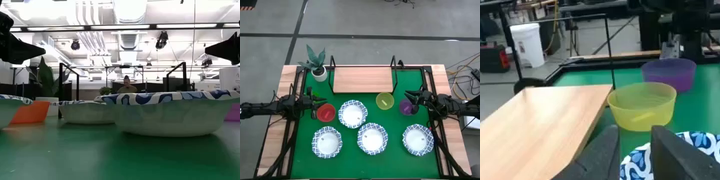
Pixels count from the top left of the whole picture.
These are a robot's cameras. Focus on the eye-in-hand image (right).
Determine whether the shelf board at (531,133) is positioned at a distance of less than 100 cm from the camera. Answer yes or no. yes
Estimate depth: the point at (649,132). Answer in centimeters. Estimated at 45.8 cm.
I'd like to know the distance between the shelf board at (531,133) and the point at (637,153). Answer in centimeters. Best guess: 18.3 cm.
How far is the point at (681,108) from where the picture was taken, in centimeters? Maybe 51.7 cm.
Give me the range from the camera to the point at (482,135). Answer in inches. 18.0 in from the camera.
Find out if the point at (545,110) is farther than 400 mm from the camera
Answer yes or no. yes
